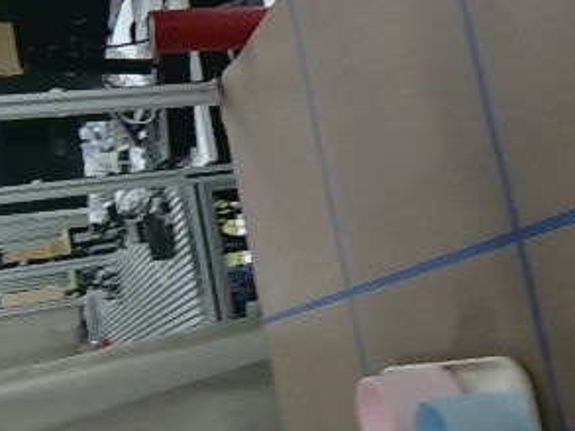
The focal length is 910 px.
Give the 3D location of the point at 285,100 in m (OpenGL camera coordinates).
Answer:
(-0.003, 0.176, -1.400)

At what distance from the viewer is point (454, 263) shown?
3.032 ft

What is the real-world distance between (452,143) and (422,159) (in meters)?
0.078

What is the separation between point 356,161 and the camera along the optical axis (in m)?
1.175

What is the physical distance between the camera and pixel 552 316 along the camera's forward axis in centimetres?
75.7

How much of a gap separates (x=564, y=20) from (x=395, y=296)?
0.507 meters

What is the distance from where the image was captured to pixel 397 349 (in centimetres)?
113.1

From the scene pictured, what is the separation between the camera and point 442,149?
0.918 m

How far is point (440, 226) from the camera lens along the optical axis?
0.953 meters

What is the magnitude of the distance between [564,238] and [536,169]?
0.214 ft

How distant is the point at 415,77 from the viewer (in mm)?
953

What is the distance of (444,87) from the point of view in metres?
0.890

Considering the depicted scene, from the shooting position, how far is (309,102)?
4.293 ft

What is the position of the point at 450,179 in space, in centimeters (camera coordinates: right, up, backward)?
(16.5, 3.7, -90.9)

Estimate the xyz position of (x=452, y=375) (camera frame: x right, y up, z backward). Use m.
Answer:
(0.150, -0.146, -0.822)
